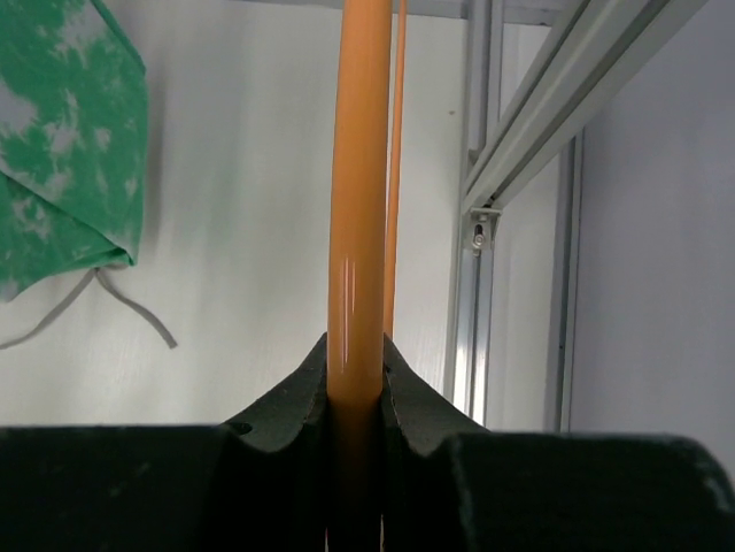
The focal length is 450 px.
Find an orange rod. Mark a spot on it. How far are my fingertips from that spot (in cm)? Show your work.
Where the fingertips would meet: pixel (356, 341), depth ≈ 14.9 cm
Orange rod: pixel (363, 85), depth ≈ 9.2 cm
Ahead = object depth - fingertip depth = 9.2 - 14.9 = -5.7 cm
Right of the fingertips ≈ 0.3 cm
Down from the fingertips ≈ -6.0 cm
Distance = √(ahead² + right² + down²) = √((-5.7)² + 0.3² + (-6.0)²) = 8.3 cm
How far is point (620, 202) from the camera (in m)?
0.498
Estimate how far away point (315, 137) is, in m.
0.586
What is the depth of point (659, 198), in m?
0.427
